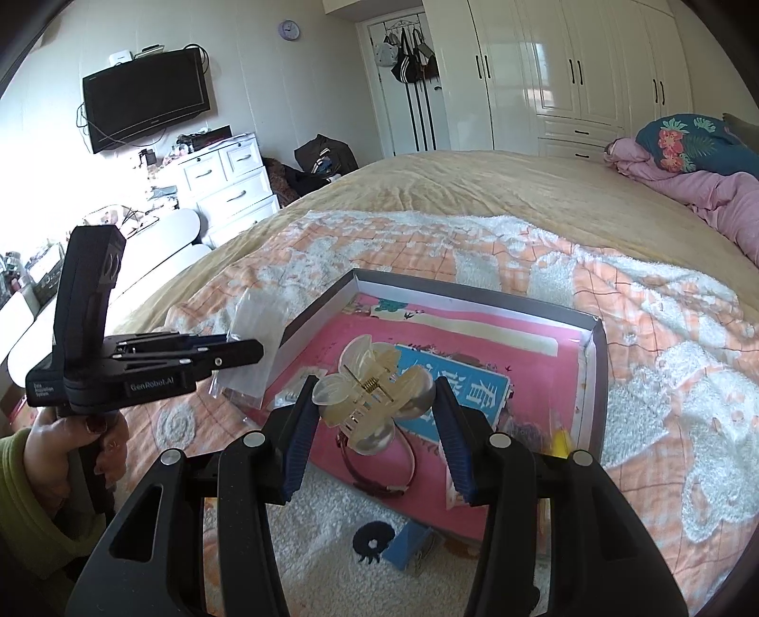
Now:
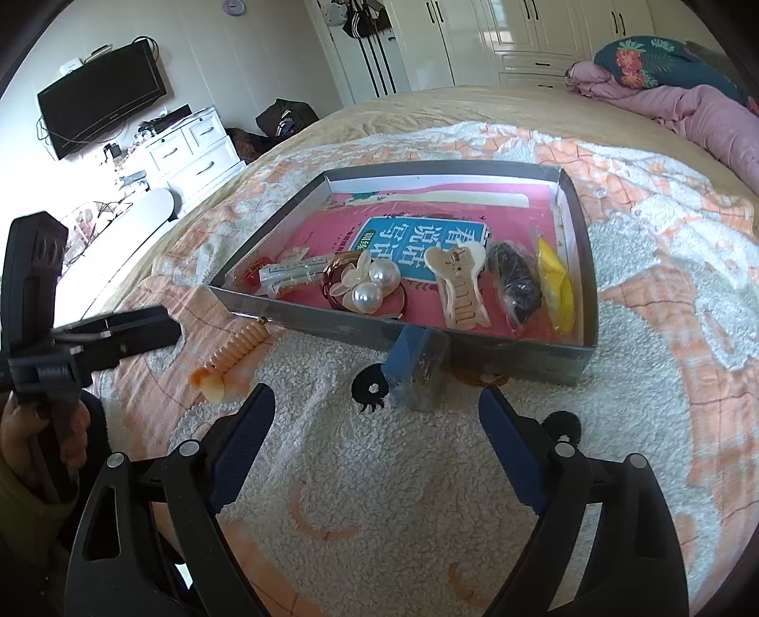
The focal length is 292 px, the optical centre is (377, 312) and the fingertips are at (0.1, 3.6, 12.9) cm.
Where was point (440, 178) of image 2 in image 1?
[474, 305]
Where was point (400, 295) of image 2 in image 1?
[410, 461]
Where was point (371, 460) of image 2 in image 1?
[362, 602]
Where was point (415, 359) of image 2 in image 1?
[411, 552]
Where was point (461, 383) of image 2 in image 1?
[449, 553]
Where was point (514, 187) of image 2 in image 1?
[547, 330]
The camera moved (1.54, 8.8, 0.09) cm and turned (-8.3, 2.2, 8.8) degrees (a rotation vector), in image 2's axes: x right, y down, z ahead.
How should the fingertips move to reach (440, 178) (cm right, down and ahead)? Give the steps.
In image 1: (474, 305)
Lens distortion: too large to triangulate
Depth ≈ 30.5 cm
Right of the camera ≈ 7.3 cm
Down from the camera ≈ -15.5 cm
From the fingertips = (right, down, depth) - fingertips = (7.3, -15.5, 30.5) - (0.1, 3.6, 12.9) = (7.2, -19.1, 17.6) cm
Between the fingers? no
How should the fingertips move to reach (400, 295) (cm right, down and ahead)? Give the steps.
In image 1: (410, 461)
Lens distortion: too large to triangulate
Depth ≈ 19.7 cm
Right of the camera = (x - centre x) × depth / focal length = (400 - 377) × 19.7 / 292 = 1.6 cm
Down from the camera = (y - centre y) × depth / focal length = (295 - 312) × 19.7 / 292 = -1.1 cm
From the fingertips = (right, down, depth) - fingertips = (1.6, -1.1, 19.7) - (0.1, 3.6, 12.9) = (1.5, -4.7, 6.8) cm
Between the fingers? no
